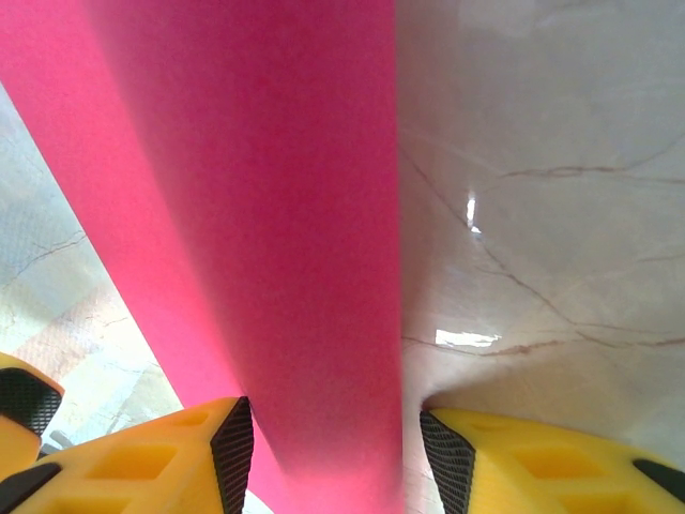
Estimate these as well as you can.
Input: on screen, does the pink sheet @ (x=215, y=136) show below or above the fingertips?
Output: above
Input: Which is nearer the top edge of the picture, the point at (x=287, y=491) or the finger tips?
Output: the finger tips
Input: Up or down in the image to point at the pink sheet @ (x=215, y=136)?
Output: up
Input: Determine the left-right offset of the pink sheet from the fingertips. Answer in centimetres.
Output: left by 1.8 cm
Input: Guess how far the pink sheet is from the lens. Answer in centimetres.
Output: 5.6 cm
